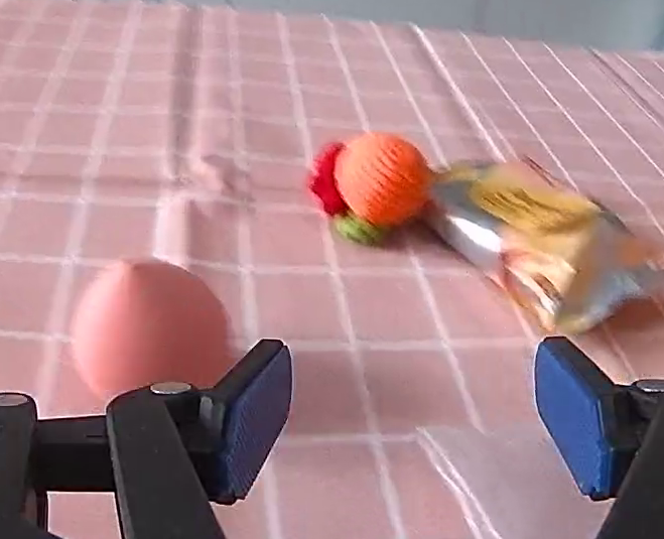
distance from camera to point [471, 46]?
A: 125.5 cm
B: 58.9 cm
B
Distance of point [359, 49] from camera < 70 cm?
A: Yes
B: No
A
How far back from the lens is point [97, 12]?
A: 30.6 cm
B: 53.5 cm
C: 10.0 cm
D: 17.5 cm
B
At what distance from the camera does point [427, 240] appear?
A: 36.0 cm
B: 21.0 cm
A
